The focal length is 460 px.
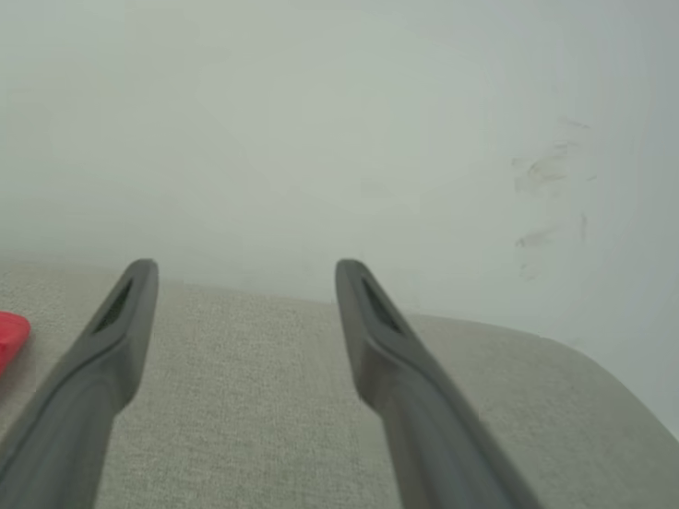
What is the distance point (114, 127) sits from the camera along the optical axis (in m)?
0.506

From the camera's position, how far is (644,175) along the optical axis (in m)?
0.614

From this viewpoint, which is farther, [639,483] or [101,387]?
[639,483]

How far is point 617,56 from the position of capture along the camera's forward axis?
1.795 ft

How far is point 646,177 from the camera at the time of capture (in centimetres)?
61.6

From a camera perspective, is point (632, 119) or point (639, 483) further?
point (632, 119)

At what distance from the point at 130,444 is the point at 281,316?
0.597ft

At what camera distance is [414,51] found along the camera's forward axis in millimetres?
516

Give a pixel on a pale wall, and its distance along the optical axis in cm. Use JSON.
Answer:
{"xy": [243, 59], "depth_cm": 49.4}

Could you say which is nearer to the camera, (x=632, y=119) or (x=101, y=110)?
(x=101, y=110)

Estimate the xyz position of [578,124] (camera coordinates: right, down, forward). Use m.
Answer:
(0.270, -0.150, 0.575)

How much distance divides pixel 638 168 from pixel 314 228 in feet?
1.282

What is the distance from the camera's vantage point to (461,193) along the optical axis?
1.959 ft

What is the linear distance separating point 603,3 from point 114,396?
2.019 ft

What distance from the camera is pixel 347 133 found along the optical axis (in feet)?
1.789

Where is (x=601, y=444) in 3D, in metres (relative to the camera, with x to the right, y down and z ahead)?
(0.176, 0.130, 0.345)

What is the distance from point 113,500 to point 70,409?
17.7 centimetres

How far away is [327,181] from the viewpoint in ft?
1.864
